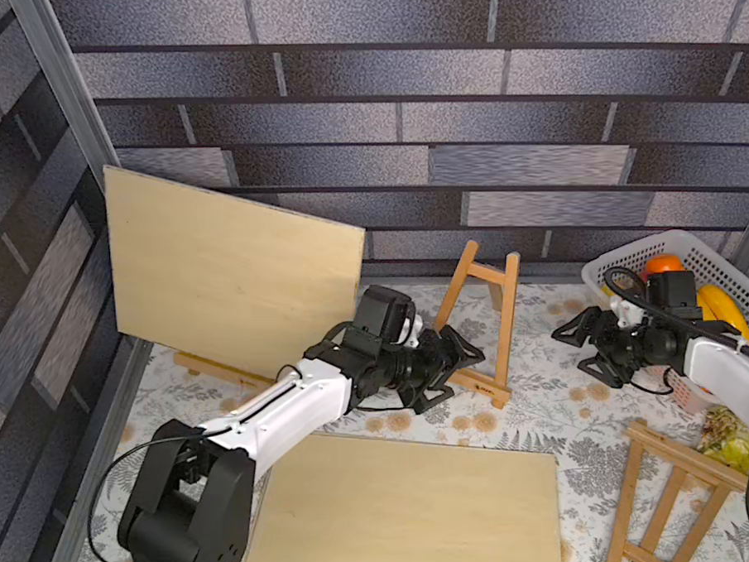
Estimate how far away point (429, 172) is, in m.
1.09
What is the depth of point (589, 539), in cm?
89.6
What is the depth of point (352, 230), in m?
0.86
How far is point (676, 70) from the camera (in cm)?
94.6
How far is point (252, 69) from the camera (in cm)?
93.6
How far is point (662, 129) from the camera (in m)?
1.02
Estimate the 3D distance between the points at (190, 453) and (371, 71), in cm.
67.7
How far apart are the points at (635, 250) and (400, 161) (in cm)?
47.9
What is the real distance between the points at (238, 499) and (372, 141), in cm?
72.2
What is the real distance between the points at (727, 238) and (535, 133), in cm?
47.6
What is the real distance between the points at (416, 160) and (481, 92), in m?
0.16
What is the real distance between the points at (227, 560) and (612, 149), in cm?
90.2
